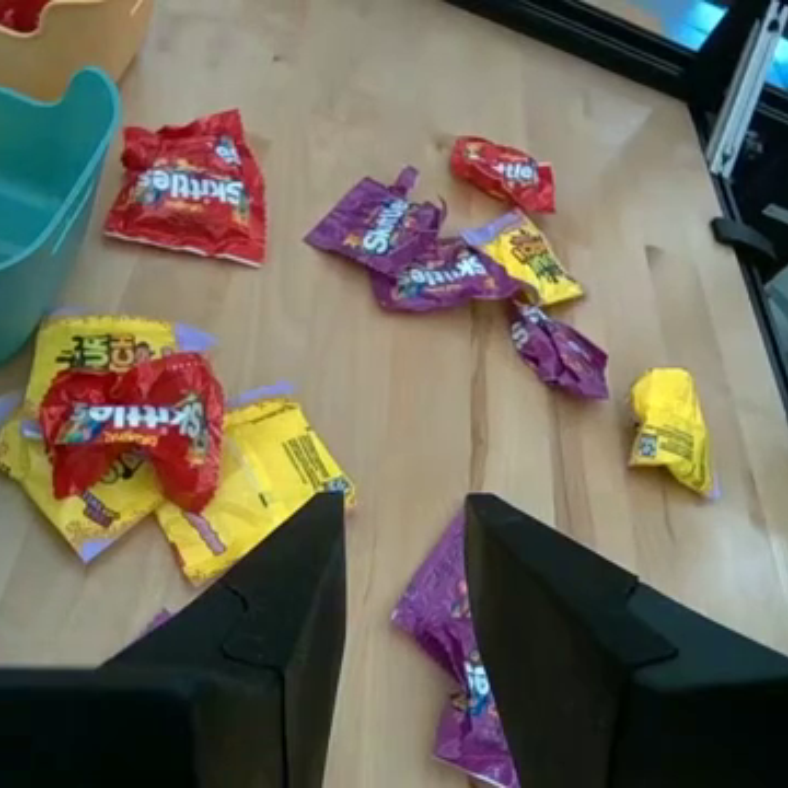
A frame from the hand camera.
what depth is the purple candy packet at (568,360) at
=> Its depth is about 40.4 centimeters.
